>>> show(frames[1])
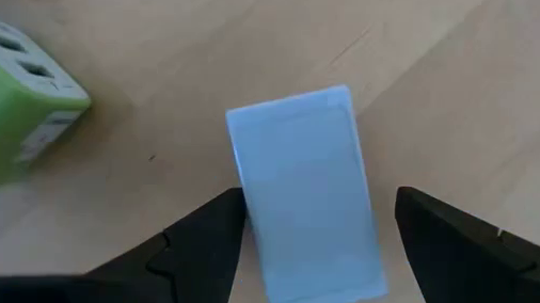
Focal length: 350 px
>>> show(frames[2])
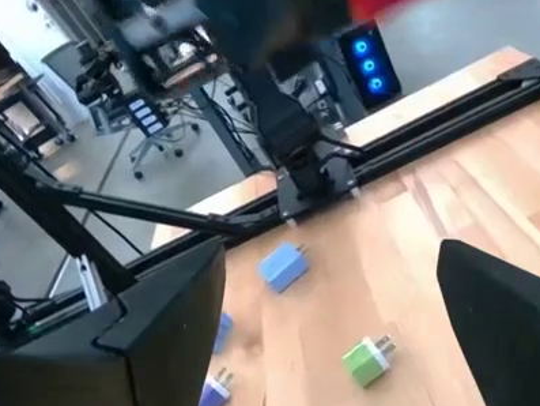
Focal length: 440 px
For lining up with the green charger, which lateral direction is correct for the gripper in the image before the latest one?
Left.
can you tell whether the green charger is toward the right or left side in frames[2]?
Right.
